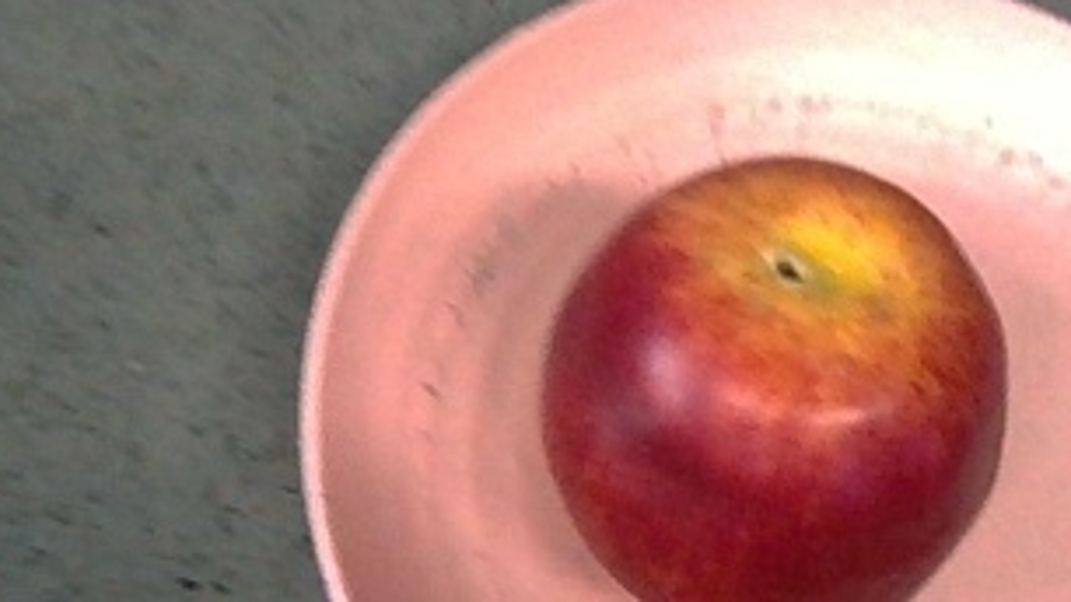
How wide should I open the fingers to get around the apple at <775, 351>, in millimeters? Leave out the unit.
79
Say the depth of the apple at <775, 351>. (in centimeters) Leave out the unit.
20.9
